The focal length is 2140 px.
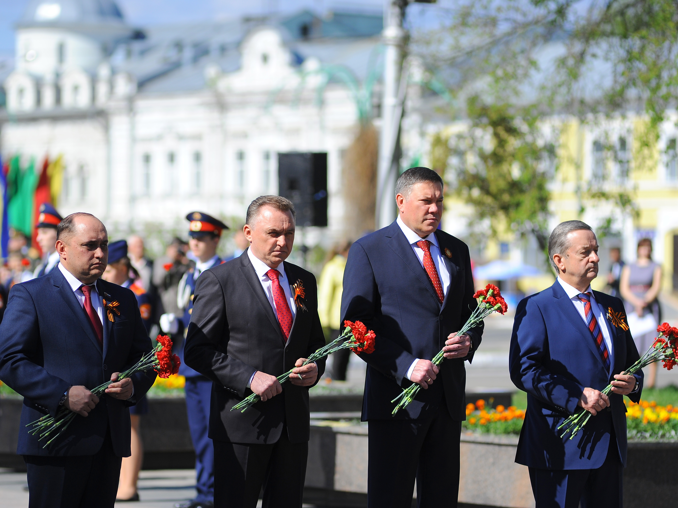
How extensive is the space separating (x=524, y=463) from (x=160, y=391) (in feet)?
30.8

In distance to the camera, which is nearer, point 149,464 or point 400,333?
point 400,333

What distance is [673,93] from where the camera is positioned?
23406mm

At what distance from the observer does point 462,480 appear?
14.0m

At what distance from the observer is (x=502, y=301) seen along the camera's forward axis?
34.5 feet

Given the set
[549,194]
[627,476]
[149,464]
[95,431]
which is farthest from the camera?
[549,194]

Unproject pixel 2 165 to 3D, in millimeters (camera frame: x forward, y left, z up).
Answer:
(59375, 9329, 2454)

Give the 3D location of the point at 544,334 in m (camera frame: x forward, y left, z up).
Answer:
(10.52, -1.01, -0.40)

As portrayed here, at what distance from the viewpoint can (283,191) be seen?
933 inches

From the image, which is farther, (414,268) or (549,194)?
(549,194)

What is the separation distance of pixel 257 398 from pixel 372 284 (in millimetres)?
964

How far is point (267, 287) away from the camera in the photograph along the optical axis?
10.6 meters

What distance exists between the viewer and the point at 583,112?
88.7ft

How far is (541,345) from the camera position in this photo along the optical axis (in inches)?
413

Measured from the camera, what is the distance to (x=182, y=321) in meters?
16.6

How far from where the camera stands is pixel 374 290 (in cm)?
1070

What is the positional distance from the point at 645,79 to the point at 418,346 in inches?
532

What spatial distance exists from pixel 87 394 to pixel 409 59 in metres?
19.5

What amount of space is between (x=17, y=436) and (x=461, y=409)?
6.04m

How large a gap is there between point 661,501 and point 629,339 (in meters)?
2.68

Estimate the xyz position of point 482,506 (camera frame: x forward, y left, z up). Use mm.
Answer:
(13937, -933, -1644)

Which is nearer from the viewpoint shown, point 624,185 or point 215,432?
point 215,432

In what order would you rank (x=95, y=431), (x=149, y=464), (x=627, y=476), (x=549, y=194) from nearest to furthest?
(x=95, y=431), (x=627, y=476), (x=149, y=464), (x=549, y=194)
